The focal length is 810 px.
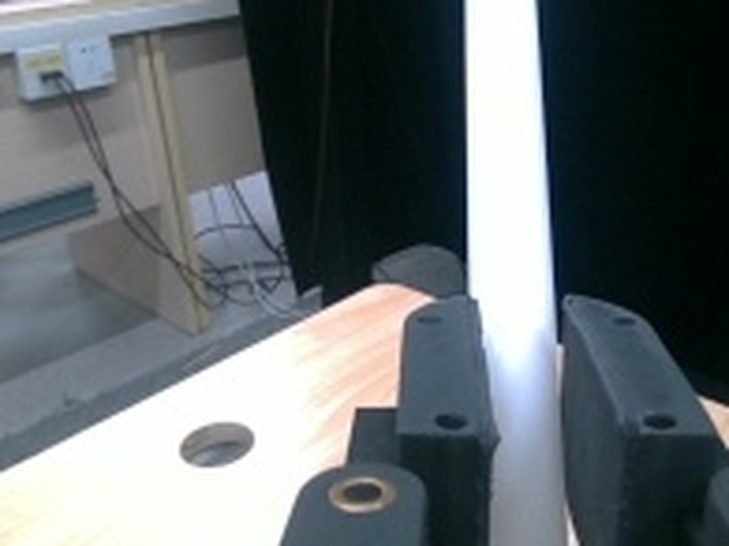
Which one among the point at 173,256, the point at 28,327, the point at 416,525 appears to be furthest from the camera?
the point at 28,327

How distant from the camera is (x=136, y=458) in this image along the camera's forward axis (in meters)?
0.544

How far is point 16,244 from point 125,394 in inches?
13.87

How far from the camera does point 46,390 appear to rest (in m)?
1.692

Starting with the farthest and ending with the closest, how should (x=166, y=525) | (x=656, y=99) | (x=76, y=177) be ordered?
(x=76, y=177)
(x=656, y=99)
(x=166, y=525)

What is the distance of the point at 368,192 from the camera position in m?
1.547

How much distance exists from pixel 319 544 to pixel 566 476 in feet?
0.138

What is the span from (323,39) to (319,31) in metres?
0.014

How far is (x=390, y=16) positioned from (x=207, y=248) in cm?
100.2

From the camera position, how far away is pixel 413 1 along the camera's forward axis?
1.293 metres

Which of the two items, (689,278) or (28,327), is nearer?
(689,278)

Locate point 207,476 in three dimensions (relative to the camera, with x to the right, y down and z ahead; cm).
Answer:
(-9.9, 13.0, 52.0)

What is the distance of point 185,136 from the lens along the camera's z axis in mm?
1717

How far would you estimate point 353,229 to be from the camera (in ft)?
5.260

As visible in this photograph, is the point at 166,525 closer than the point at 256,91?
Yes

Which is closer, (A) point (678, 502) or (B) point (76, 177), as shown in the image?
(A) point (678, 502)

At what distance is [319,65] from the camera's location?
1.453 m

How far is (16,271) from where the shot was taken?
2.238 metres

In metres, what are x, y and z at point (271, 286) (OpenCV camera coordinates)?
(-0.222, 0.034, 1.999)

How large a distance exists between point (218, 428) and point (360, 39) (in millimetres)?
974

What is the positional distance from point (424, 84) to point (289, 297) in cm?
76.4

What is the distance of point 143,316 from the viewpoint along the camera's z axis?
1969 mm

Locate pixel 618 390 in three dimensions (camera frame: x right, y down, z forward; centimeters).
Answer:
(2.6, 1.2, 8.0)
